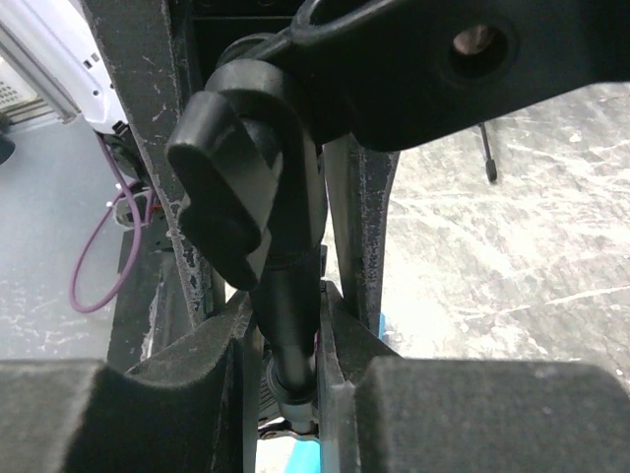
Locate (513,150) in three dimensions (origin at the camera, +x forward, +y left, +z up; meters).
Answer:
(0.491, -0.227, 0.099)

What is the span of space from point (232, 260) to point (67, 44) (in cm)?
41.9

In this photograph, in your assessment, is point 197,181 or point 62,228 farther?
point 62,228

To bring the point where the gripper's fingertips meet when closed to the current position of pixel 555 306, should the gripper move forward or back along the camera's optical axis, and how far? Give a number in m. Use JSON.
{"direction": "forward", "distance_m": 0.238}

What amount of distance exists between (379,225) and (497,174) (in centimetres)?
42.1

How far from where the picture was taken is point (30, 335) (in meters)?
0.521

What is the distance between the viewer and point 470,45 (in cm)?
7.4

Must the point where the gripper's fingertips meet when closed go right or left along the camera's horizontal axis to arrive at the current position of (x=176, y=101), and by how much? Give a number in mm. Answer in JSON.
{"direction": "left", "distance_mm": 23}

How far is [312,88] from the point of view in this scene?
83mm

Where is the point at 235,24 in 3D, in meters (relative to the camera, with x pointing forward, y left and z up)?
(0.105, 0.020, 0.053)

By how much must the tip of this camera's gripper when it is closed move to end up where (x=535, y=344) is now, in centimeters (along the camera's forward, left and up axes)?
(22.5, -20.0, -7.6)

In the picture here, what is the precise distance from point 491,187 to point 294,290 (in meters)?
0.420

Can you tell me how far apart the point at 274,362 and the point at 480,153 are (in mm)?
448

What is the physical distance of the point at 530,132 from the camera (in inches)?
19.60

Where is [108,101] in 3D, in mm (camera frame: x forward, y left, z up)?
(427, 210, 137)

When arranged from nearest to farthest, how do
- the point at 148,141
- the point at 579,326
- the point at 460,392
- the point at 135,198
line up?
the point at 460,392, the point at 148,141, the point at 579,326, the point at 135,198

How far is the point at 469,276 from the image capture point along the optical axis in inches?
16.66

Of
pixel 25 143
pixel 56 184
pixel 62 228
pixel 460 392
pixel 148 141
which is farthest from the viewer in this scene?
pixel 25 143

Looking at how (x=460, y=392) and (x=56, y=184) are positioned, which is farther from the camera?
(x=56, y=184)

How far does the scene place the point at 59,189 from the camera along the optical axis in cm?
66.5

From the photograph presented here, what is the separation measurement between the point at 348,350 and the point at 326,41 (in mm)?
58

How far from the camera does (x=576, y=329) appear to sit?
0.372 m

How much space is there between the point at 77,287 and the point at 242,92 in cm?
56.2

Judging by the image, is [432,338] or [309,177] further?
[432,338]

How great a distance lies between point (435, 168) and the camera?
1.659 feet

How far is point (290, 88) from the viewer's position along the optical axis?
3.08 inches

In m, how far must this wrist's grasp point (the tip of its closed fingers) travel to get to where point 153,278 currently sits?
0.416
